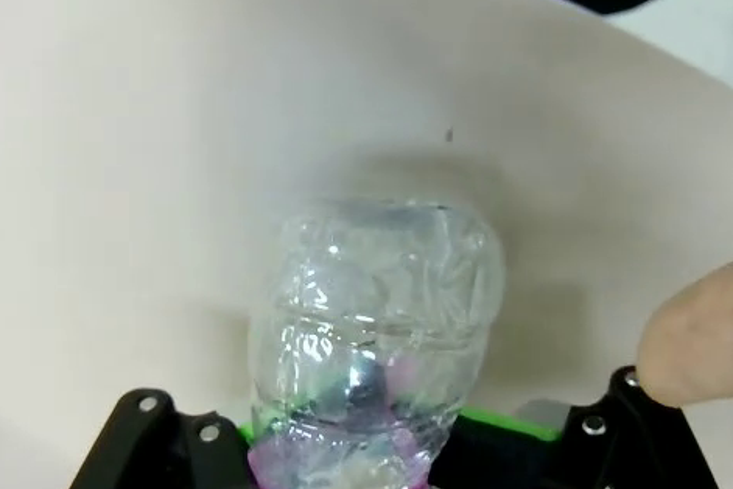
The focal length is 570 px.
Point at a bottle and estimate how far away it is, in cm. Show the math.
Position in the image: (369, 343)
Opposite edges: (253, 323), (468, 391)
Apparent size = √((468 - 253)² + (391 - 323)²) = 225 px
True size ≈ 4.5 cm
Depth = focal length × true size / apparent size = 570 × 4.5 / 225 = 11.4 cm
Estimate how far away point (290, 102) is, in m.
0.15
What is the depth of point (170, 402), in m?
0.11
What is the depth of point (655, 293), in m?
0.15
